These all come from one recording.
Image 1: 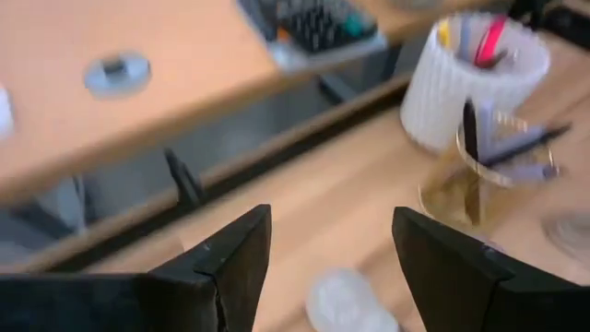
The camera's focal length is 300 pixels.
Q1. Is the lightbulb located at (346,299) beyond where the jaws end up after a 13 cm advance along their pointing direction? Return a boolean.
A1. False

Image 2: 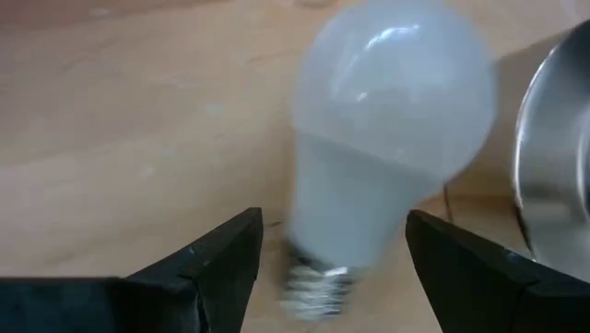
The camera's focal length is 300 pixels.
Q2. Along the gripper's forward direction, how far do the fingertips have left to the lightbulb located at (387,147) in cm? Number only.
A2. 1.8

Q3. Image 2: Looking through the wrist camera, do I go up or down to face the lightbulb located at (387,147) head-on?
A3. up

